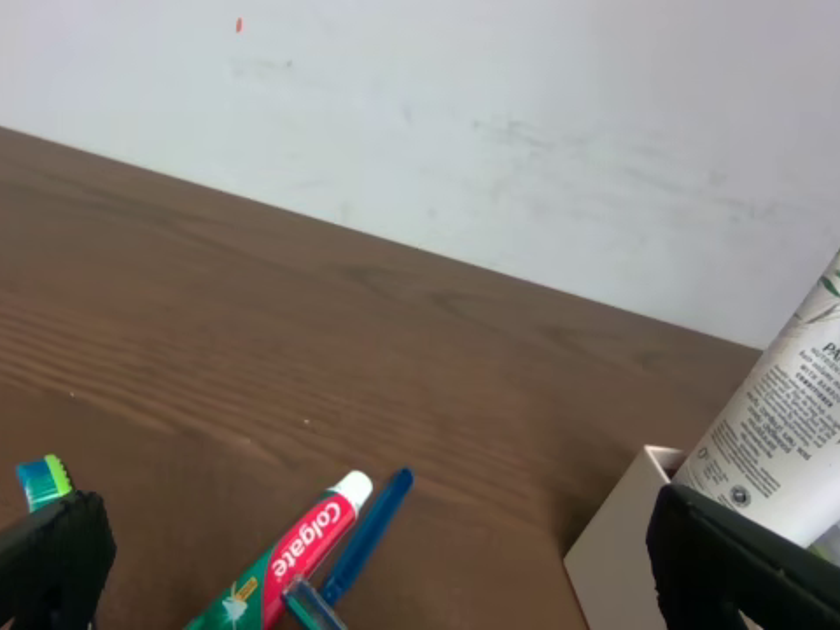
If you cut the picture in two and binned the half with the white Pantene tube at <814, 434>, which half, left or right, did you bin?
(A) left (B) right
=> (B)
Spin the picture half a turn in its own plane. Which side of the white Pantene tube at <814, 434> is the red-and-white toothpaste tube at <301, 553> on then, right or left?
(A) left (B) right
=> (B)
